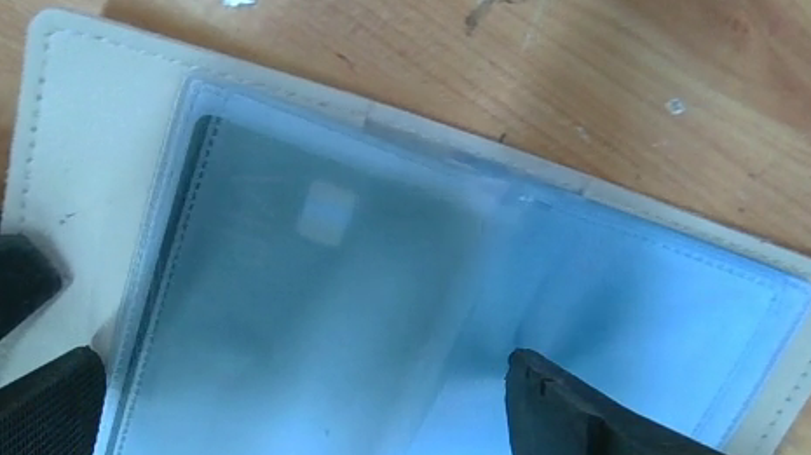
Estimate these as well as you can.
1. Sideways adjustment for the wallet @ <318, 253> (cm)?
right: 0.3 centimeters
